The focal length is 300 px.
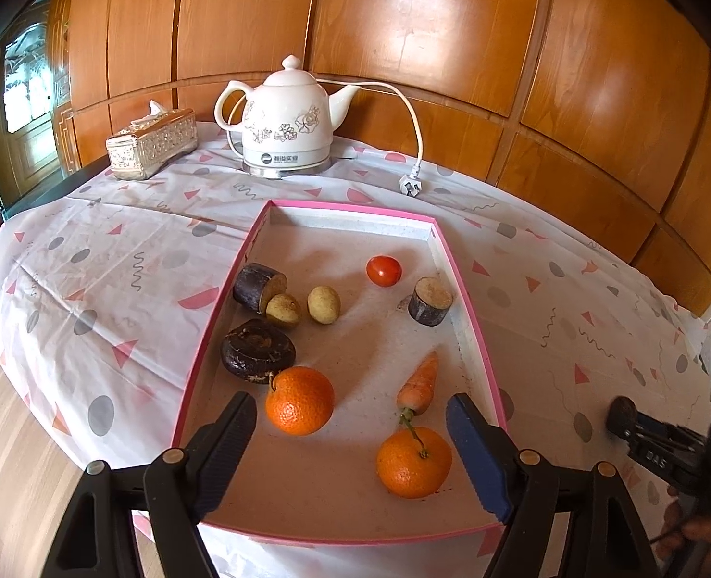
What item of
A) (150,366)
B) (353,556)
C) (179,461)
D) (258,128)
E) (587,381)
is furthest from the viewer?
(258,128)

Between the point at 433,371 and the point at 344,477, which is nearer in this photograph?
the point at 344,477

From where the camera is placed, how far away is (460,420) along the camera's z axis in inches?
3.74

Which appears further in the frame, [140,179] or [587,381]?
[140,179]

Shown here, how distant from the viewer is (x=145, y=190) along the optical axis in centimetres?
38.2

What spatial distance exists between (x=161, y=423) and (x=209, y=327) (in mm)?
74

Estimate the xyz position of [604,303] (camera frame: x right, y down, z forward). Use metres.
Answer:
(0.395, 0.011, 0.344)

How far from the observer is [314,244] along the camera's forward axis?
0.299 m

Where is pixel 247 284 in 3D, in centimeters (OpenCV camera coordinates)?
(-7.8, -0.4, 20.5)

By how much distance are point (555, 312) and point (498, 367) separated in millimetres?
149

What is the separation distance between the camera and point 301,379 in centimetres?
15.0

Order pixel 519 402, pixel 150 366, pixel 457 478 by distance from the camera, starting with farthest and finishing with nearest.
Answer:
pixel 519 402 → pixel 150 366 → pixel 457 478

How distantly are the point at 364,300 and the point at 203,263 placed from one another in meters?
0.163

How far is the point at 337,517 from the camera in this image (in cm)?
12.6

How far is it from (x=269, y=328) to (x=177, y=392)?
8.0 centimetres

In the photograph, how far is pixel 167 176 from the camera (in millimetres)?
414

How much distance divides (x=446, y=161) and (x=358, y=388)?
462 millimetres

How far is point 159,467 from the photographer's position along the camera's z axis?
0.056 metres

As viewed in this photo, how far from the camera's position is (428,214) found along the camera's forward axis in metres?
0.380

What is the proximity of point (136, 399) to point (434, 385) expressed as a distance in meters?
0.215

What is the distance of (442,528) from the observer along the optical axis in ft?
0.408

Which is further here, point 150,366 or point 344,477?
point 150,366

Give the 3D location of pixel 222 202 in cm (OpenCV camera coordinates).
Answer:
(-17.5, -11.9, 35.6)
